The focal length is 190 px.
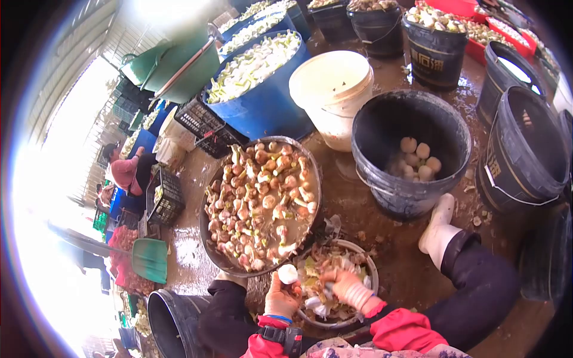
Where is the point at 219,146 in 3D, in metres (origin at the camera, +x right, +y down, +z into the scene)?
(-0.587, -0.264, 1.176)

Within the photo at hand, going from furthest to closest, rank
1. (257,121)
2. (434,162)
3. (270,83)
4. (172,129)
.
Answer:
(172,129) → (257,121) → (270,83) → (434,162)

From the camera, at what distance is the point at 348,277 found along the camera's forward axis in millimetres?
385

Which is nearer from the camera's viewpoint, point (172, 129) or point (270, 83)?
point (270, 83)

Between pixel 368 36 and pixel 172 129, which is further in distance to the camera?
pixel 172 129

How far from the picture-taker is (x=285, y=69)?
25.43 inches

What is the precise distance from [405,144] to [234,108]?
0.694 meters

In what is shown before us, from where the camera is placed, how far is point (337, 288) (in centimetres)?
37.8

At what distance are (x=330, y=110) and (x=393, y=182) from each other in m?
0.342

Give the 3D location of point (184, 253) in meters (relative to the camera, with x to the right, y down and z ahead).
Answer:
(-0.841, 0.494, 1.048)

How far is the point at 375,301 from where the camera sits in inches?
12.64

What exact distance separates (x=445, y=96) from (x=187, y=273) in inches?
78.19

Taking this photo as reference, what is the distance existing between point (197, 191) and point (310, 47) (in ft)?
5.557

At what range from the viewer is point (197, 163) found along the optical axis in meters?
1.444

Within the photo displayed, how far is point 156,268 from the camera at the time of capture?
1.094 m

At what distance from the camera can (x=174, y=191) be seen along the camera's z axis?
1.275m

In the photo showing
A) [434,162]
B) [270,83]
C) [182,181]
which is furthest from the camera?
[182,181]

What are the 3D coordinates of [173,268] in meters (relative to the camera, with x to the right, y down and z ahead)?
(-1.009, 0.659, 1.064)

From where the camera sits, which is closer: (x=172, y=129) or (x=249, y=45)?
(x=249, y=45)

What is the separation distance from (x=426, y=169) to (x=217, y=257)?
0.873 m

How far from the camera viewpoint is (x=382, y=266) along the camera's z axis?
599mm

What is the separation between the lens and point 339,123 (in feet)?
2.265

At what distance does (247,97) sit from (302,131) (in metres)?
0.374
